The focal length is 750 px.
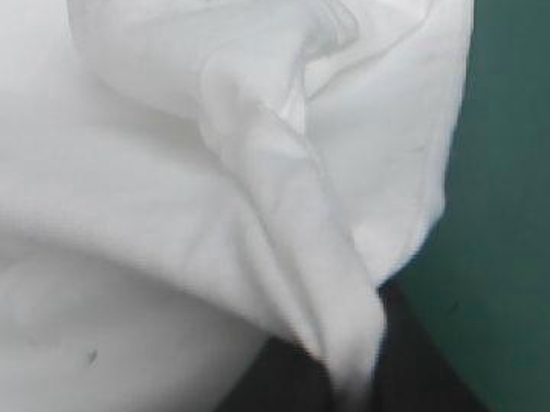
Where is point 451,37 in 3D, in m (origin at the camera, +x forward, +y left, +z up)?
(0.280, -0.067, 0.064)

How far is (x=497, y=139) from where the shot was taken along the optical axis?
28.4cm

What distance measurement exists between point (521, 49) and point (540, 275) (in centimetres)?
8.7

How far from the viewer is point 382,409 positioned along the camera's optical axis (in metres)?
0.085

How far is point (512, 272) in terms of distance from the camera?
0.919ft

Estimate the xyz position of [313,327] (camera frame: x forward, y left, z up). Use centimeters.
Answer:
(10.2, -0.5, -1.6)

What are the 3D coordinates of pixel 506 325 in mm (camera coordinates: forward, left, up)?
(279, -86, -44)

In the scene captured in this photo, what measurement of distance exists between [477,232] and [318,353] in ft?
0.657

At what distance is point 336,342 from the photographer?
3.92 inches

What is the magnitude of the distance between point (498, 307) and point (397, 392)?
20.6cm

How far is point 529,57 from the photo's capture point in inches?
11.19

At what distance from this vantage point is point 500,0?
287 millimetres

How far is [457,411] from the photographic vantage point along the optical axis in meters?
0.083

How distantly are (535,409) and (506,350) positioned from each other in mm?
23

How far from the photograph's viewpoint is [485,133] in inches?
11.22

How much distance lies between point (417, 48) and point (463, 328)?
0.349 feet

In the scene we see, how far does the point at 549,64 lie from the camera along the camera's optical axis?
11.13 inches
